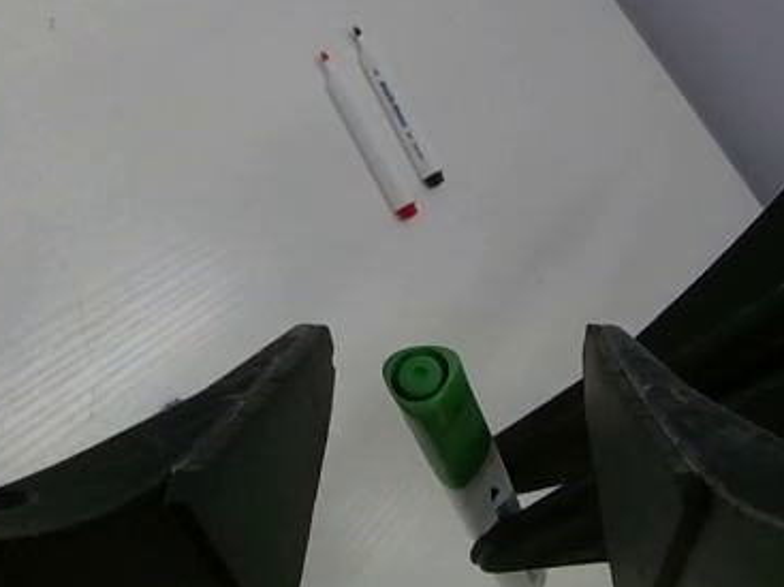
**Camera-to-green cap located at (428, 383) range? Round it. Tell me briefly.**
Looks like 14 cm.

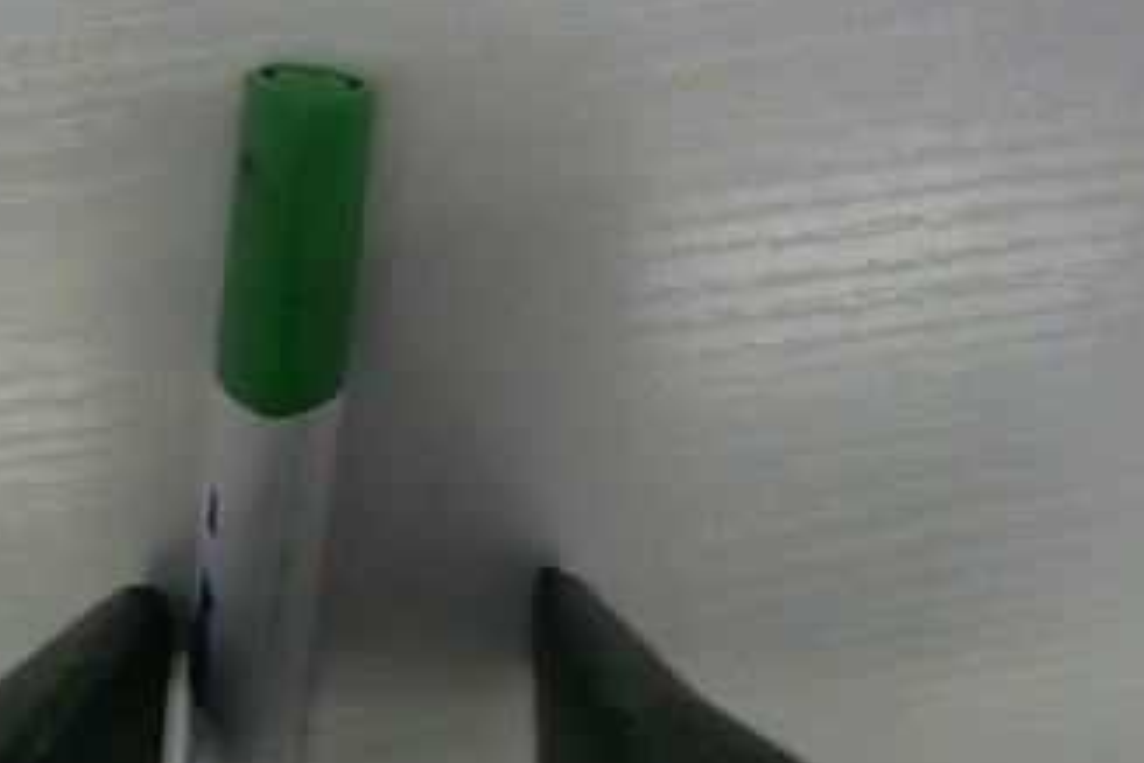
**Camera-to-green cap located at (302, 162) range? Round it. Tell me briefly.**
Looks like 12 cm.

